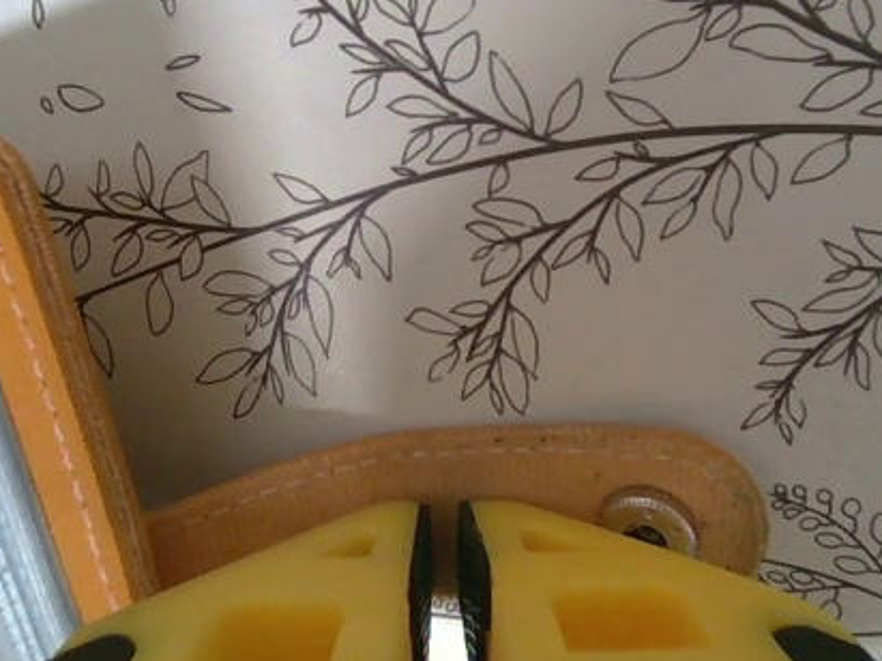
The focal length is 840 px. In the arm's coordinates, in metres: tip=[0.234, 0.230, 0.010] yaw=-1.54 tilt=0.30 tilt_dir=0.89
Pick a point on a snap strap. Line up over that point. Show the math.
Snap strap: pixel (453, 464)
Spot straight below the gripper: (448, 537)
Offset right in the image ≈ 0.001 m
Offset up in the image ≈ 0.010 m
Image right, in the arm's axes = (cos(yaw), sin(yaw)) = (cos(-1.54), sin(-1.54)) = (0.031, -1.000)
Image up, in the arm's axes = (-sin(yaw), cos(yaw)) = (1.000, 0.031)
Move = offset right × image right + offset up × image up = 0.001 × (0.031, -1.000) + 0.010 × (1.000, 0.031) = (0.010, -0.001) m
New position = tip + move = (0.234, 0.230) + (0.010, -0.001) = (0.244, 0.229) m
Length of the move = √(0.010² + (-0.001)²) = 0.010 m
Lined up before the move (within 0.02 m)? 0.010 < 0.02, so yes
